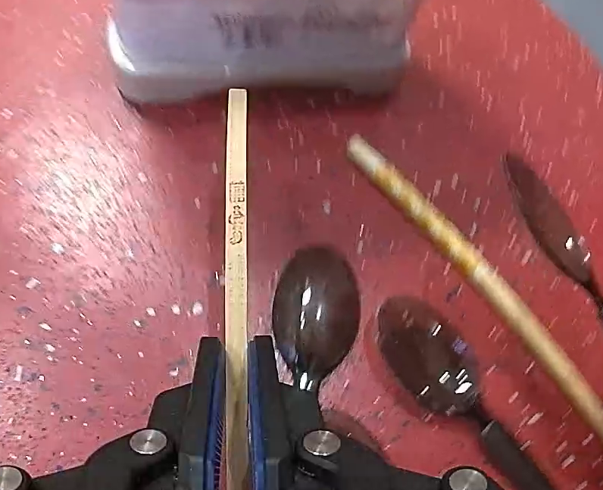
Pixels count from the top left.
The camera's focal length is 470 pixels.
- I'd like to know which is nearer the camera: pixel (421, 301) or the plain wooden chopstick seen at (237, 198).
- The plain wooden chopstick seen at (237, 198).
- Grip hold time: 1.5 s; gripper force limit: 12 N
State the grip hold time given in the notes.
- 1.5 s
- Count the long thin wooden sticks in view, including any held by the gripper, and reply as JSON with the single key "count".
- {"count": 2}
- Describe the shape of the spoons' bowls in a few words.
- Rounded oval
- Pixel (421, 301) to pixel (231, 252), how far (inches)?
- 3.3 in.
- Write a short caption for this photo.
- Gripper holding a chopstick near brown spoons
- Pixel (308, 251) or pixel (256, 114): which one is farther away from the camera?
- Pixel (256, 114).
